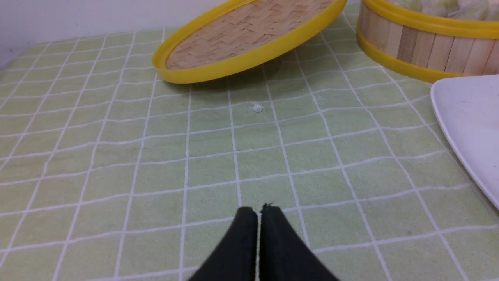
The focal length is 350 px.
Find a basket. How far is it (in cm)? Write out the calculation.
Position in the image: (434, 48)
Opposite edges: (421, 79), (434, 16)
Size in pixels = sqrt((434 - 421)^2 + (79 - 16)^2) = 64 px
Real size ≈ 6.9 cm
Depth = focal length * real size / size in pixels = 350 * 6.9 / 64 = 37.7 cm
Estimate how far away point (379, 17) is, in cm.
40.9
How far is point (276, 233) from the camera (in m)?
0.094
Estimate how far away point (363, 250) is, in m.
0.252
